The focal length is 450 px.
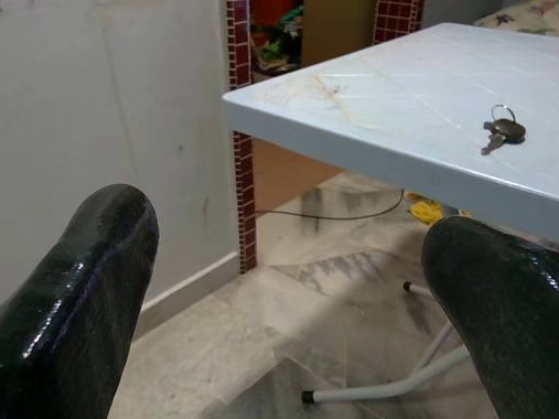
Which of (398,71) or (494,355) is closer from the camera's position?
(494,355)

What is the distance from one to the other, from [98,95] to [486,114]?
0.735m

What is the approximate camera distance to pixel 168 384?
1.109m

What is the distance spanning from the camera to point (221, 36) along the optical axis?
1086 mm

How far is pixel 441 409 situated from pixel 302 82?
82.0 cm

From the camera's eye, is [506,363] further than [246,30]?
No

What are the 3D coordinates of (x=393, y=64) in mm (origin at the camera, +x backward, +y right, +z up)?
(-818, 208, 265)

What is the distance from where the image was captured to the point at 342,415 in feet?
3.414

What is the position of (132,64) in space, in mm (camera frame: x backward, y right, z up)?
(-946, -315, 312)

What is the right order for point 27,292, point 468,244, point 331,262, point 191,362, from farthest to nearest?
point 331,262
point 191,362
point 468,244
point 27,292

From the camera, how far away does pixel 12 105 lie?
80.8cm

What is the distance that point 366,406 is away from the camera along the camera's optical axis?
3.478 ft

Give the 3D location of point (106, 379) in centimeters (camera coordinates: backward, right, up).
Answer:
(-7.4, -2.9, -2.8)

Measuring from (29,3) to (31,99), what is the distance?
169 millimetres

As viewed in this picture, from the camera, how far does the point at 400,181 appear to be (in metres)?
0.496

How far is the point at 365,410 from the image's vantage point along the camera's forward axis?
104.9cm

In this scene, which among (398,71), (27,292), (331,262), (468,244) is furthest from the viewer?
(331,262)

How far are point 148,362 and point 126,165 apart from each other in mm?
521

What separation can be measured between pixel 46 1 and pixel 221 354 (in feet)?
2.952

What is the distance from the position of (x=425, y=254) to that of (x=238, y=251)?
132.1cm

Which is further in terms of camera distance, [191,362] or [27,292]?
[191,362]

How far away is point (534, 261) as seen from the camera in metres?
0.076

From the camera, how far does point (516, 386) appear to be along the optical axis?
0.075 m
